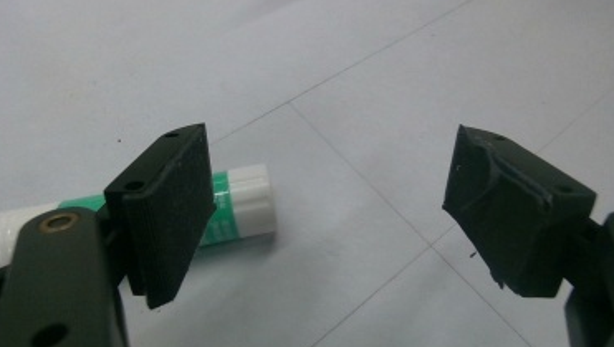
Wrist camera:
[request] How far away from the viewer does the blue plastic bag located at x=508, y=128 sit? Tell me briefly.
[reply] I can't answer that: there isn't a blue plastic bag in the photo.
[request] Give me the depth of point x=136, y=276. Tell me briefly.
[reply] The distance between the lens and point x=136, y=276 is 7.8 cm.
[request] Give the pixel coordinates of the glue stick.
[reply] x=240, y=202
